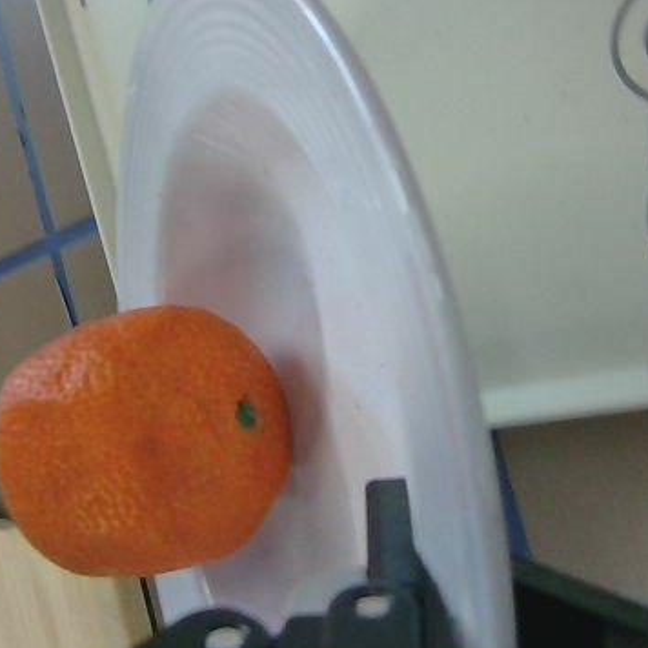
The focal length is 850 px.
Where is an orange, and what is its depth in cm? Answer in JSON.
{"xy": [142, 439], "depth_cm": 21.1}
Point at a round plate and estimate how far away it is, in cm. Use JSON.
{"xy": [272, 212], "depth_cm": 25.1}
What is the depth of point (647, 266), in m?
0.24
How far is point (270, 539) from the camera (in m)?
0.24
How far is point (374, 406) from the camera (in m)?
0.20
